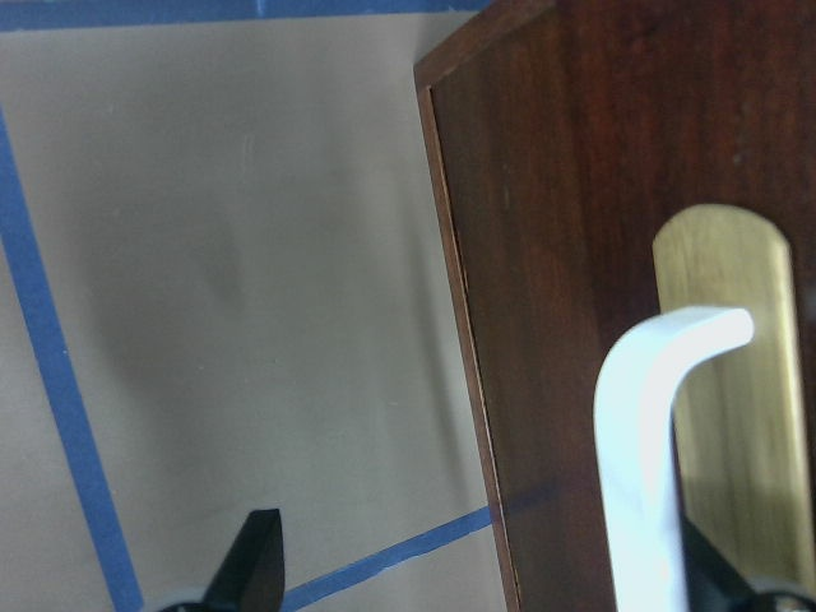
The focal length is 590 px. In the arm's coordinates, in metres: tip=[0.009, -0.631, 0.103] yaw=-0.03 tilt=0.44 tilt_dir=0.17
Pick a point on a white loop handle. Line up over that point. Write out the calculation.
White loop handle: at (652, 448)
Going straight down, the gripper lands at: (341, 436)
Error right in the image ≈ 0.019 m
Error up in the image ≈ 0.029 m, after correcting for the viewing angle (in raw pixels, the point is below the landing spot)
Image right, in the arm's axes = (cos(yaw), sin(yaw)) = (cos(-0.03), sin(-0.03)) = (1.000, -0.030)
Image up, in the arm's axes = (-sin(yaw), cos(yaw)) = (0.030, 1.000)
Move = error right · image right + error up · image up = 0.019 · (1.000, -0.030) + 0.029 · (0.030, 1.000) = (0.020, 0.028) m
Goal = tip + move = (0.009, -0.631) + (0.020, 0.028) = (0.029, -0.603) m
Distance to move = √(0.020² + 0.028²) = 0.034 m
Lined up already (within 0.02 m)? 0.034 ≥ 0.02, so no
